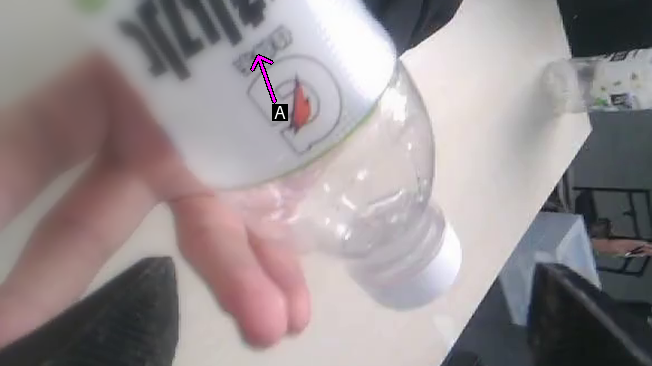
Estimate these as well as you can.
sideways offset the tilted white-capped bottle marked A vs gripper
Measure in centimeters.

left: 2.1

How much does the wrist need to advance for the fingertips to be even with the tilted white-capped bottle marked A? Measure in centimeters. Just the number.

0.9

